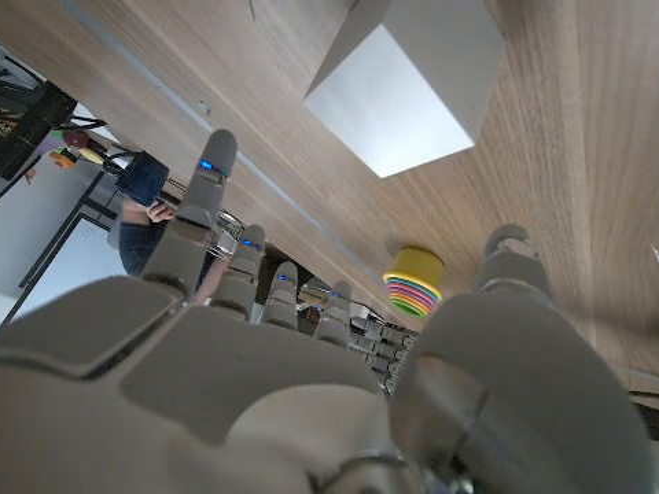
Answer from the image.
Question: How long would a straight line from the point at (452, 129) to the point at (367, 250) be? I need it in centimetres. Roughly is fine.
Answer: A string stretched from the point at (452, 129) to the point at (367, 250) would measure 38cm.

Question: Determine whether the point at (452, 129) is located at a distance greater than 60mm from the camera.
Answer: Yes.

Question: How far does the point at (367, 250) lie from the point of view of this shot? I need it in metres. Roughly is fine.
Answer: In this image, the depth of the point at (367, 250) is roughly 0.52m.

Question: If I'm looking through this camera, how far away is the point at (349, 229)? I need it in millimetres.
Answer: The estimated depth of the point at (349, 229) from the camera is 471mm.

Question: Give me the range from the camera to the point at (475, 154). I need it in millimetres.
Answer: The point at (475, 154) sits 234mm from the camera.

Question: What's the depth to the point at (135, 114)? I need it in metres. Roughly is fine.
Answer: The estimated depth of the point at (135, 114) from the camera is 0.45m.

